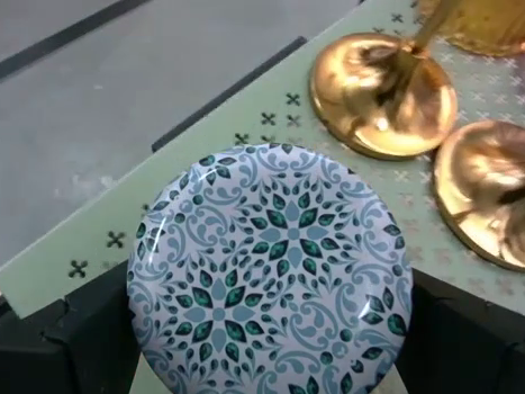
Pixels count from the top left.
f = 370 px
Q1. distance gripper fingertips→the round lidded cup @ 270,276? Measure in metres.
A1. About 0.033 m

